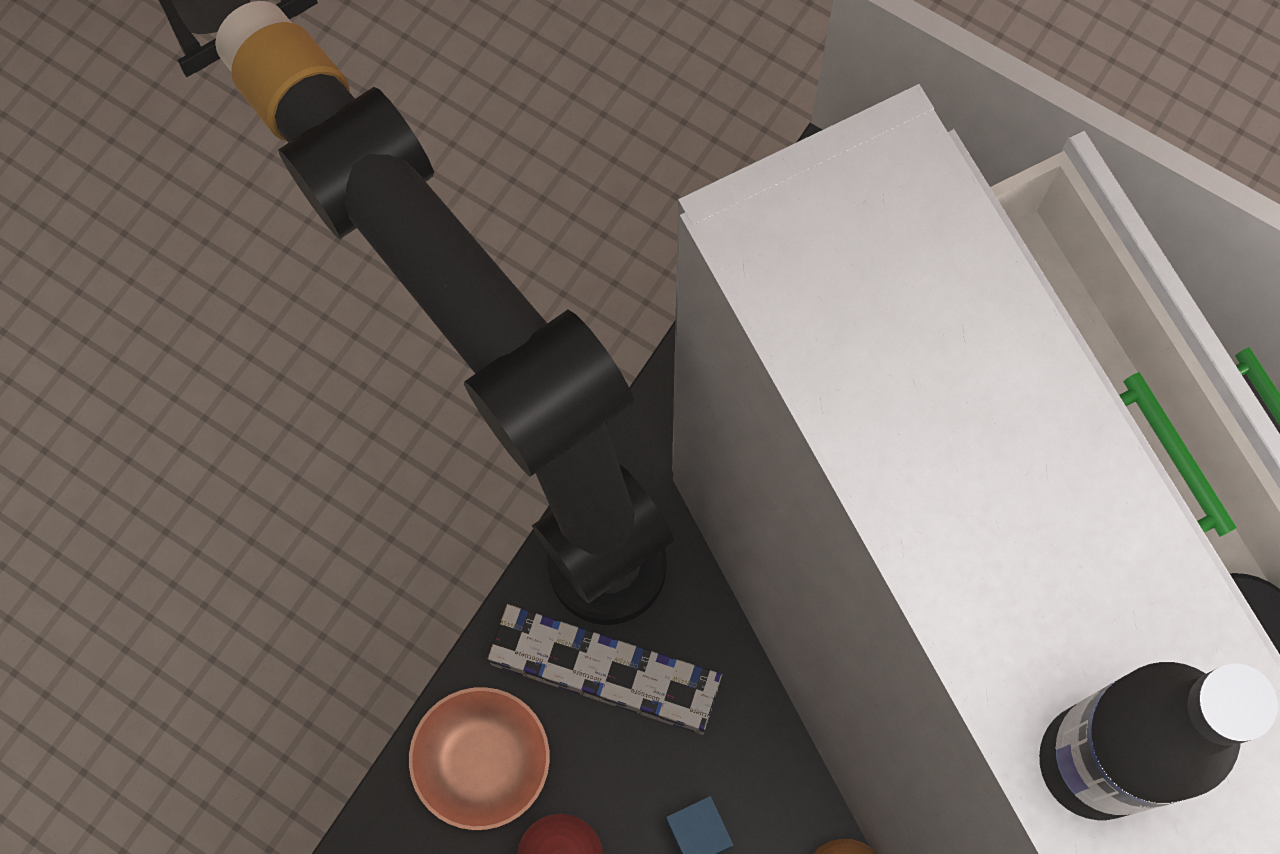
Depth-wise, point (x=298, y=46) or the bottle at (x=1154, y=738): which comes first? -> The bottle at (x=1154, y=738).
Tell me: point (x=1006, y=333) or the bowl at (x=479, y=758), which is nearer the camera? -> Point (x=1006, y=333).
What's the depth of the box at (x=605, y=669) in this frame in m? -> 1.48 m.
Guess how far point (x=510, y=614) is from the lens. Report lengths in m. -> 1.50 m.
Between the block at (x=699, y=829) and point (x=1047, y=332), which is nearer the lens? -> Point (x=1047, y=332).
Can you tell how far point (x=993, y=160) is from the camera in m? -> 1.58 m.
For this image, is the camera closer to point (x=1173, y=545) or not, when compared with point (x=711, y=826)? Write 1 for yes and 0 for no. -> 1
